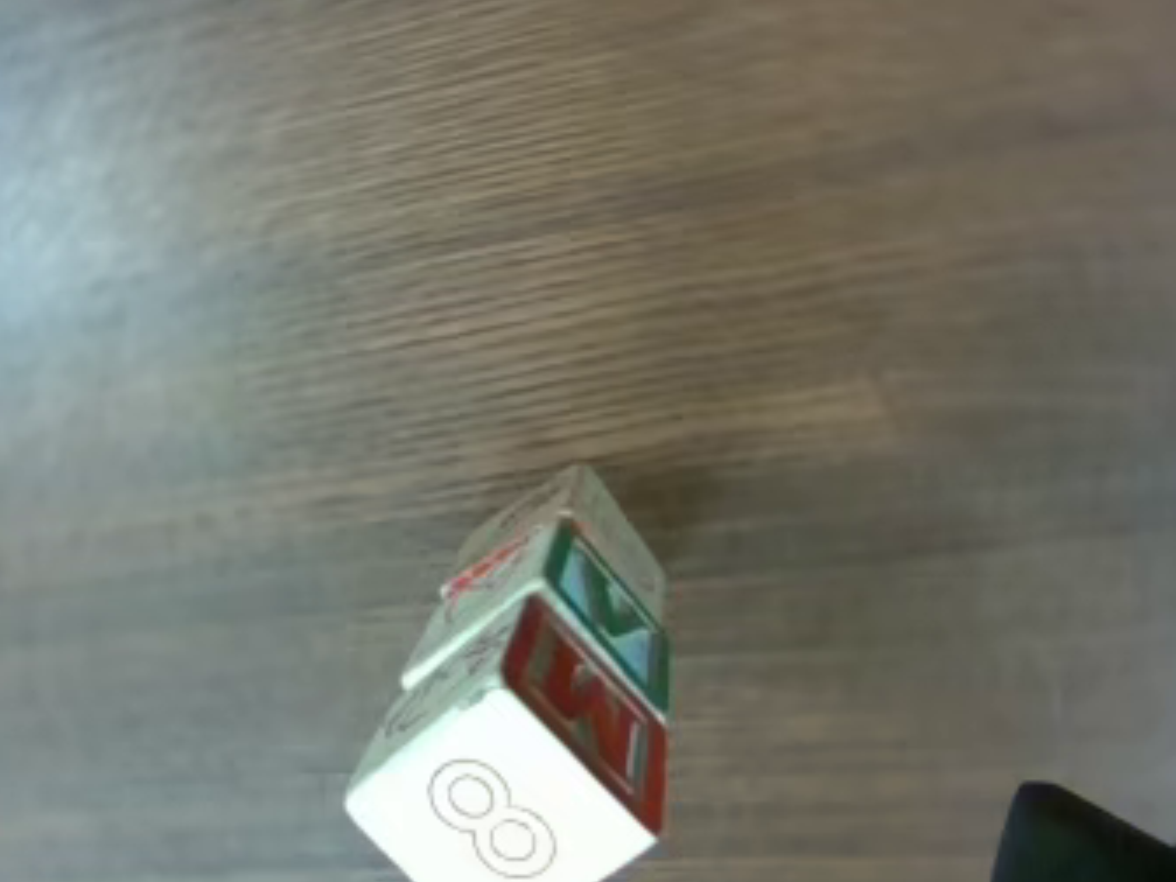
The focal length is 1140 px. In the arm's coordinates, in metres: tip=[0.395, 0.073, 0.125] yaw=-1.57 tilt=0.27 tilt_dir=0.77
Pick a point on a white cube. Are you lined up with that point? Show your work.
White cube: at (509, 789)
Where the gripper would land: (580, 440)
Offset right in the picture ≈ -0.001 m
Offset up in the picture ≈ -0.025 m
Picture right, in the arm's axes = (cos(yaw), sin(yaw)) = (cos(-1.57), sin(-1.57)) = (0.001, -1.000)
Picture up, in the arm's axes = (-sin(yaw), cos(yaw)) = (1.000, 0.001)
Move = offset right · picture right + offset up · picture up = -0.001 · (0.001, -1.000) + (-0.025) · (1.000, 0.001) = (-0.025, 0.001) m
Target = tip + move = (0.395, 0.073) + (-0.025, 0.001) = (0.370, 0.074) m
Distance to move = √((-0.025)² + 0.001²) = 0.025 m
Lined up (within 0.02 m)? 0.025 ≥ 0.02, so no
